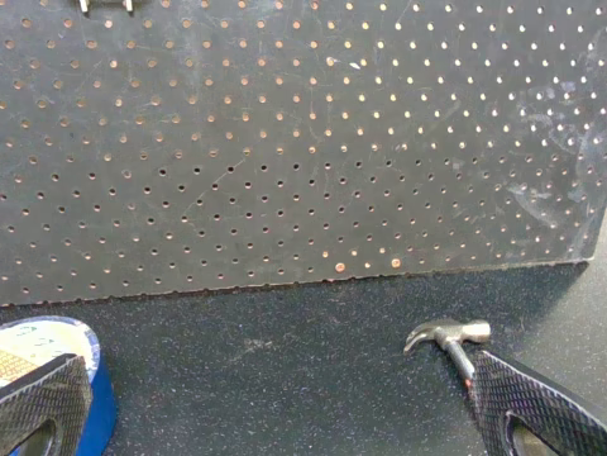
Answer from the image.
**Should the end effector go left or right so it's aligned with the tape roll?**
left

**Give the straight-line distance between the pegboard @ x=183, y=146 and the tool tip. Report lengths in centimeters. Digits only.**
24

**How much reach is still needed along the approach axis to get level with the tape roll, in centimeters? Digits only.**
10

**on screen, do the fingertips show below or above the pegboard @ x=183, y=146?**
below

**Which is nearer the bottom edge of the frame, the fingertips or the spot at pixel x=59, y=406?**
the spot at pixel x=59, y=406

